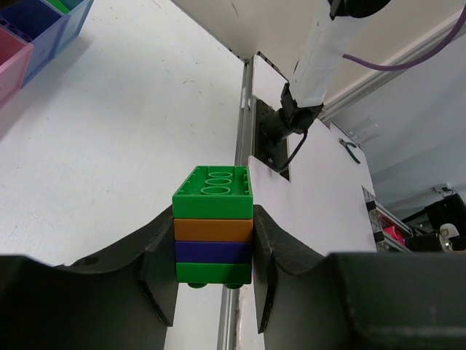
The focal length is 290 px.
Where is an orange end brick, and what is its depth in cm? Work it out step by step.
Pixel: (204, 230)
Edges: (175, 230), (251, 230)
Span in pixels = 251 - 175 = 76 px
Real span ≈ 3.1 cm
Depth = focal length * real span / span in pixels = 290 * 3.1 / 76 = 11.8 cm
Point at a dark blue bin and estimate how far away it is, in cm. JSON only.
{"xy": [34, 17], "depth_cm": 34.4}
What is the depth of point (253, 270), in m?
0.12
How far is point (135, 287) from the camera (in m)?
0.07
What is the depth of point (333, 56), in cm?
44.7
